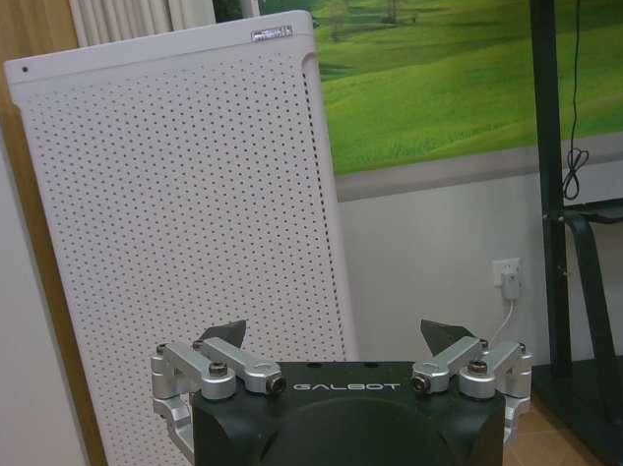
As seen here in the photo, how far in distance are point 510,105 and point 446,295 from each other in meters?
0.611

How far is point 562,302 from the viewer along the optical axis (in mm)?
1084

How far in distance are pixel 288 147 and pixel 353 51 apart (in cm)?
63.6

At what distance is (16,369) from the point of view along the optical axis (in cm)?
81.4

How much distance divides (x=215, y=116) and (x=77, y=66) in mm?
257

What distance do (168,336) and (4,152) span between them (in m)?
0.480

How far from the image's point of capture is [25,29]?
2.819 feet

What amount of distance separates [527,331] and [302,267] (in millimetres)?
932

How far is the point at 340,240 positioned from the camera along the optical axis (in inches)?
28.41

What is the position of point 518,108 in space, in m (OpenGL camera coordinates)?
(0.616, 0.371, -1.147)

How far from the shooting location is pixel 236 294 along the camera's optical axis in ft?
2.380

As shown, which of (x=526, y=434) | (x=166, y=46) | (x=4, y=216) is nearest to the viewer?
(x=166, y=46)

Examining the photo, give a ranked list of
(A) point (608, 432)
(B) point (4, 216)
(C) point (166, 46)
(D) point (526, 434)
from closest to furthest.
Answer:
(C) point (166, 46), (B) point (4, 216), (A) point (608, 432), (D) point (526, 434)

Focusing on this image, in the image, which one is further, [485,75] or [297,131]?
[485,75]

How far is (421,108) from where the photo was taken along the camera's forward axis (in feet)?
3.826

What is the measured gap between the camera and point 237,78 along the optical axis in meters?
0.670

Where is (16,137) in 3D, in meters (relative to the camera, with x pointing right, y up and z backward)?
(-0.595, 0.193, -0.781)

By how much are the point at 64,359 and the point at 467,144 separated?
1190 millimetres

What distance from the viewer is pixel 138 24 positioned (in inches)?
40.60

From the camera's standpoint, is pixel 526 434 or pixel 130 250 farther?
pixel 526 434

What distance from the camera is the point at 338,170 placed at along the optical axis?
119.6 centimetres

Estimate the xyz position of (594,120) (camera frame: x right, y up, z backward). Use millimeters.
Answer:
(842, 335, -1139)

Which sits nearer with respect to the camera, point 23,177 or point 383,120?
point 23,177
